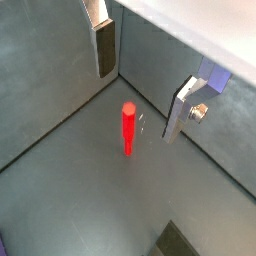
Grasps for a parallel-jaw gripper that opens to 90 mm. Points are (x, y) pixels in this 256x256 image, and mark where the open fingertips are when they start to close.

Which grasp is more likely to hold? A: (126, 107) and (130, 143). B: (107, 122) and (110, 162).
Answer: A

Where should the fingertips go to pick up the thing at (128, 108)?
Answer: [[116, 124], [140, 125]]

